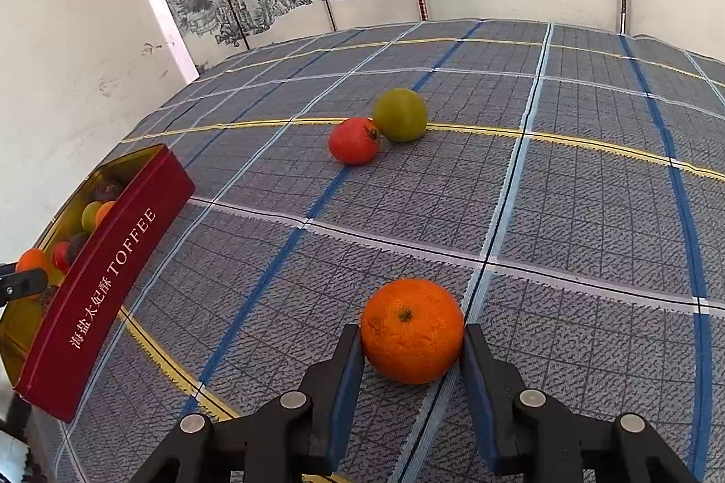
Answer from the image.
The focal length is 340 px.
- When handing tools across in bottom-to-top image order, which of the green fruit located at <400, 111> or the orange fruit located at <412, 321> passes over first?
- The orange fruit.
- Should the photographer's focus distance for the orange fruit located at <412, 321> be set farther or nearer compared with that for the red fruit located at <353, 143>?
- Nearer.
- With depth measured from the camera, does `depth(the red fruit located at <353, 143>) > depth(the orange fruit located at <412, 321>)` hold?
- Yes.
